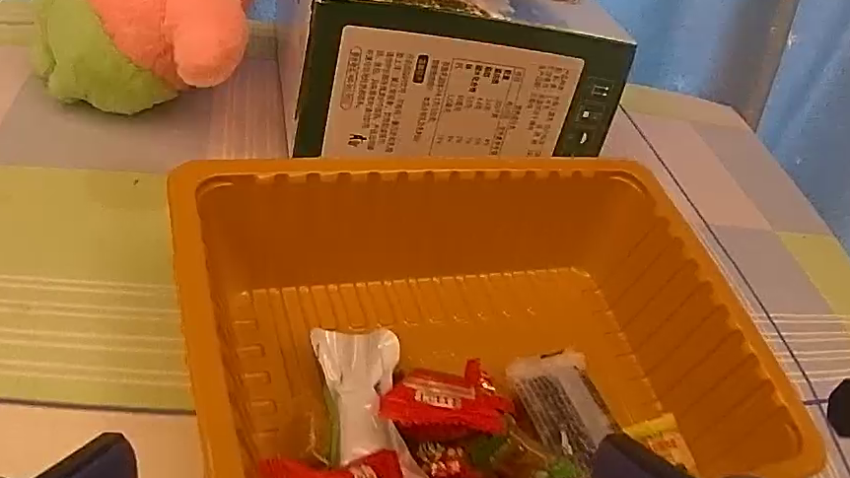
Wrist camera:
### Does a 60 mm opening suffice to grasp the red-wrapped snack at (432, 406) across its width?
yes

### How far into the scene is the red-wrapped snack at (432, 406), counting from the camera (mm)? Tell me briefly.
I'd say 294 mm.

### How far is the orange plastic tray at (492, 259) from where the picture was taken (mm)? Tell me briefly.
It's roughly 416 mm from the lens.

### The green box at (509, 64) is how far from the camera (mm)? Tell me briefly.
About 424 mm.

